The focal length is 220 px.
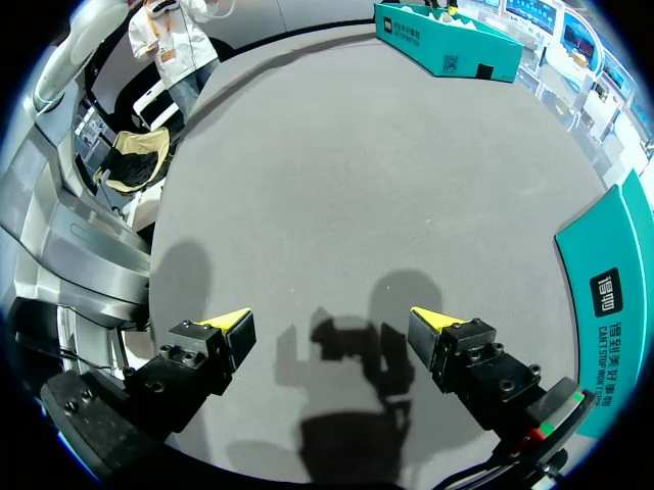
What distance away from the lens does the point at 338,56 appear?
43.5 centimetres

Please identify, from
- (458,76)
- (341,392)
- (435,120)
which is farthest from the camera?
(458,76)

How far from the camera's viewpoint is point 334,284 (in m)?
0.218

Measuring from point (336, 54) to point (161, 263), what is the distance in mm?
639

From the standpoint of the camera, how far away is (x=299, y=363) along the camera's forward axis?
0.625ft

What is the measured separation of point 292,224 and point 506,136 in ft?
1.273

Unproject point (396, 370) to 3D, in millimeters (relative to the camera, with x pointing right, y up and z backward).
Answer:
(63, -131, -174)

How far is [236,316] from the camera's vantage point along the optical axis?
0.094m

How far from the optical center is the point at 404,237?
22.6 cm

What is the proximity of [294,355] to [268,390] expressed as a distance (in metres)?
0.055

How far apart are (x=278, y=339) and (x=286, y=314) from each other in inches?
1.13

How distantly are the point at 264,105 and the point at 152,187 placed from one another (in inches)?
28.41

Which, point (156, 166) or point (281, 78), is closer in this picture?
point (281, 78)

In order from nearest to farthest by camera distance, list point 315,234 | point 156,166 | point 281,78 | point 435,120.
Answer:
point 315,234 → point 435,120 → point 281,78 → point 156,166

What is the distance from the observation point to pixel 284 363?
192 mm

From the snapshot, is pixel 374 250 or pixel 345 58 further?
pixel 345 58

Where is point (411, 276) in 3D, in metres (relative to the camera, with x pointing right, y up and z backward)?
(0.081, -0.042, -0.209)

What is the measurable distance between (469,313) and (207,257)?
0.321m

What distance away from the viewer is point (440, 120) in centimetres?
28.6

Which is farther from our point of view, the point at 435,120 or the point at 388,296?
the point at 435,120

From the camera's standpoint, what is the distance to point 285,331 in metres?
0.206

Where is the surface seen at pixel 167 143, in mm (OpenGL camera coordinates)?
(-1251, 696, -1185)

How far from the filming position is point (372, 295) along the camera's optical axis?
0.208 metres
